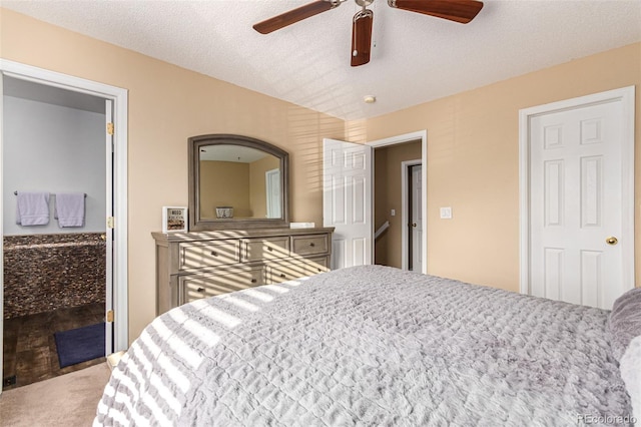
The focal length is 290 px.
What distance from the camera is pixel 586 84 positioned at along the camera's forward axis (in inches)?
97.5

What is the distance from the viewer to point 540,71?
2709 mm

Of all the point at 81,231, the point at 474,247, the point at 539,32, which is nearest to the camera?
the point at 539,32

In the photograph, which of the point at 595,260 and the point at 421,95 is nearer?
the point at 595,260

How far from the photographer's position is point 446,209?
11.0 feet

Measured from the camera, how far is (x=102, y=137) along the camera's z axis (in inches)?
154

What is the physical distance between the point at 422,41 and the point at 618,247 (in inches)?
89.4

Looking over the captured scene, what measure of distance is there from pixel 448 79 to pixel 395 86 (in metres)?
0.51

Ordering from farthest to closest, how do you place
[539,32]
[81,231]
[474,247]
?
[81,231] > [474,247] > [539,32]

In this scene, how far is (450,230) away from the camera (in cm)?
333

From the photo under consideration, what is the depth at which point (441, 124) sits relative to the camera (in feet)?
11.1

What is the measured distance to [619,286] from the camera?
2.35 metres

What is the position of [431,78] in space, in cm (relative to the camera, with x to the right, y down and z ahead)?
(109, -132, 288)

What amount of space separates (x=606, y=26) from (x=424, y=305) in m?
2.46

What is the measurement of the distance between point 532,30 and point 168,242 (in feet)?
10.1

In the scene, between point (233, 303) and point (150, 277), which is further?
point (150, 277)

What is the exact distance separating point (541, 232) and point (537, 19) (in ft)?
5.83

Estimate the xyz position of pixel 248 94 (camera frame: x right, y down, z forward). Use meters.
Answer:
(-0.76, -1.26, 3.13)

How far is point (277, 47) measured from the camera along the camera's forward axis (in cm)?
232

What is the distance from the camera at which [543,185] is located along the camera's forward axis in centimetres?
273

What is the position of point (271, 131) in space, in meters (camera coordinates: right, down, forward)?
(-0.55, -0.93, 3.35)

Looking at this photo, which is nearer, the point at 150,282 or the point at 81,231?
the point at 150,282

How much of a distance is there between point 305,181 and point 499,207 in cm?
213
